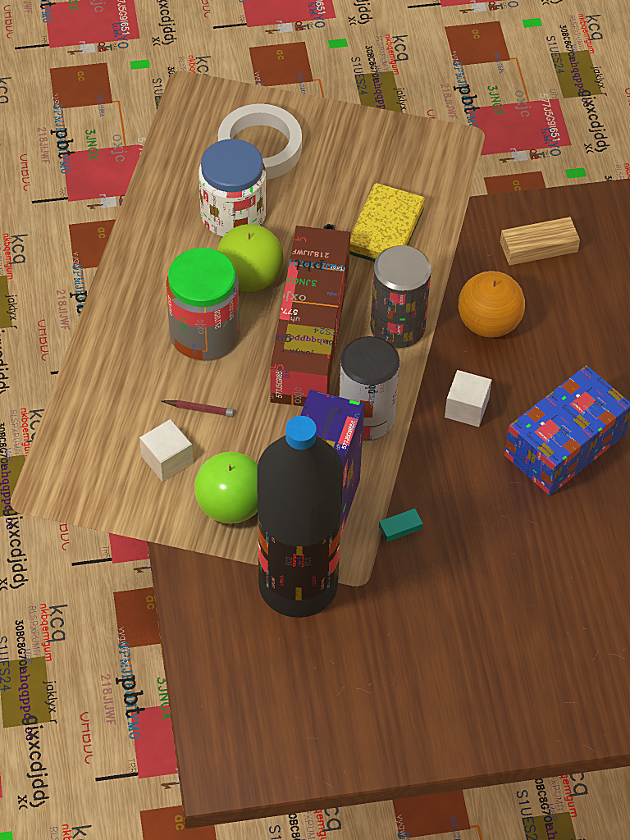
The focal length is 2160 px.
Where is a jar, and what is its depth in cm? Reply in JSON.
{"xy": [231, 185], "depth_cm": 257.0}
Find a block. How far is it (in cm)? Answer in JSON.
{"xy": [467, 398], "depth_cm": 247.8}
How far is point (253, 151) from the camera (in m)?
2.598
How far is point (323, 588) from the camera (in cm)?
232.9
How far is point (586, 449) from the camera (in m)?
2.439
